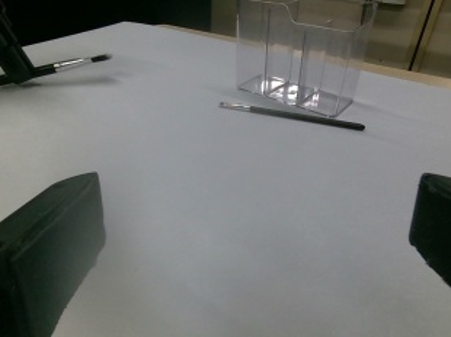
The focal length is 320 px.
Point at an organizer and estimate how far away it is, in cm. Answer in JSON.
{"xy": [301, 31], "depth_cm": 29.3}
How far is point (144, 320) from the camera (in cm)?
15.6
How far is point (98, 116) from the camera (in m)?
0.327
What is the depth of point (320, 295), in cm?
16.5
